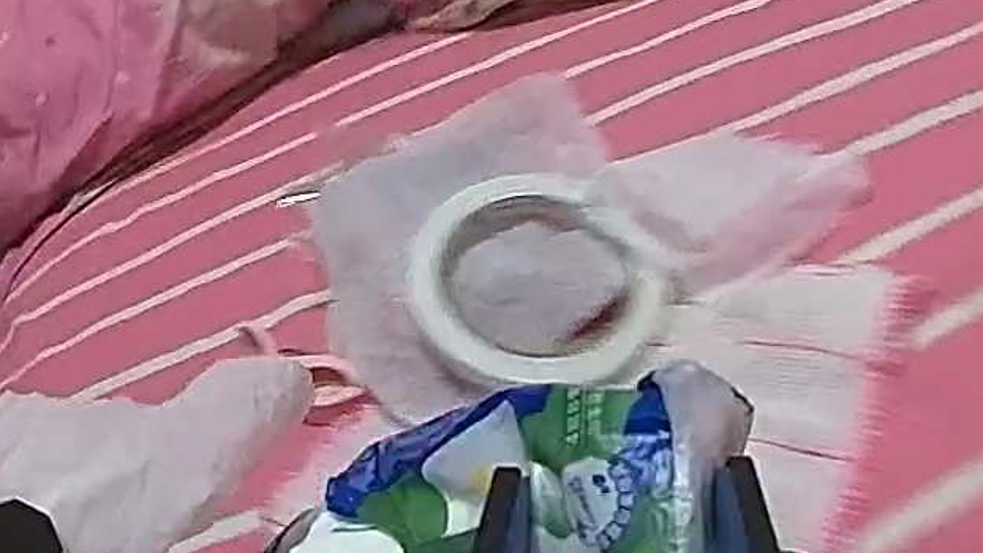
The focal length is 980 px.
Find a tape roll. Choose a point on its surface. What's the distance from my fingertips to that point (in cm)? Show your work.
Where the fingertips would meet: pixel (629, 532), depth ≈ 12.9 cm
Tape roll: pixel (525, 198), depth ≈ 41.5 cm
Ahead = object depth − fingertip depth = 41.5 − 12.9 = 28.6 cm
Right of the fingertips ≈ -4.2 cm
Down from the fingertips ≈ -6.4 cm
Straight-line distance = √(ahead² + right² + down²) = √(28.6² + (-4.2)² + (-6.4)²) = 29.6 cm
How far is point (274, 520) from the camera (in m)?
0.360
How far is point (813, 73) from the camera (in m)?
0.542
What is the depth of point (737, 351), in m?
0.364
